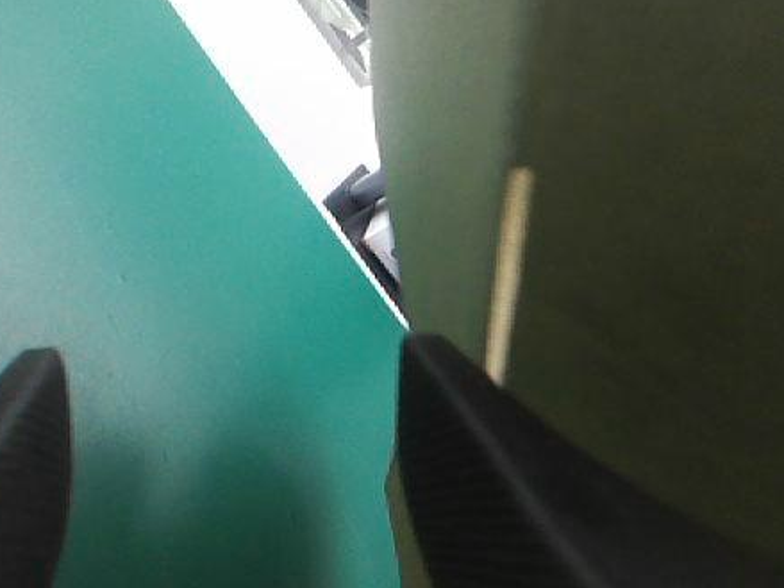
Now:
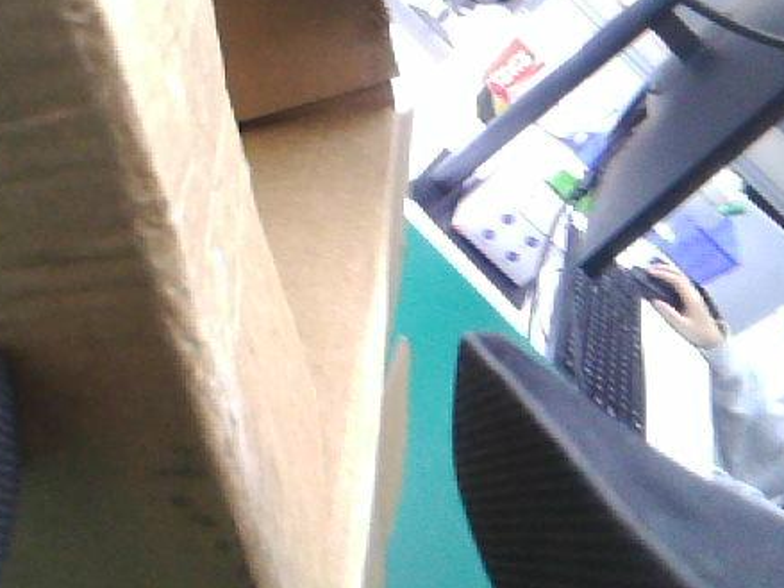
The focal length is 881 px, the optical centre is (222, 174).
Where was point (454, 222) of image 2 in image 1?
[365, 237]
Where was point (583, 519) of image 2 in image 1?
on the gripper
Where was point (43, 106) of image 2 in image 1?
moved
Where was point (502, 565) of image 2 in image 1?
on the gripper
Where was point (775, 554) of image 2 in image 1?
on the gripper
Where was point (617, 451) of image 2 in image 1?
on the gripper
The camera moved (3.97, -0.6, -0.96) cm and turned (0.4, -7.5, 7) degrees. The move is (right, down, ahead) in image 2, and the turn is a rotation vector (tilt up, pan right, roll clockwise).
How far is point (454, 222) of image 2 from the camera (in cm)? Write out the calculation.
In image 1: (365, 237)
Lens distortion: small
Without the rotation = (365, 237) rotated by (-0.4, 7.5, -7) degrees = (494, 220)
Shift in x = 494 - 454 = 40 px
Pixels from centre = 494 - 222 = 272 px
Depth = (focal length × move right - pixels from centre × move ahead) / shift = (881 × 3.97 - 272 × (-0.96)) / 40 = (3497.57 - (-261.12)) / 40 = 3758.69 / 40 = 94.0 cm
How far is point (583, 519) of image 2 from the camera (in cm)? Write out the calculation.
In image 1: it moves with the camera, so can't triangulate
Depth by eye ≈ 8.2 cm
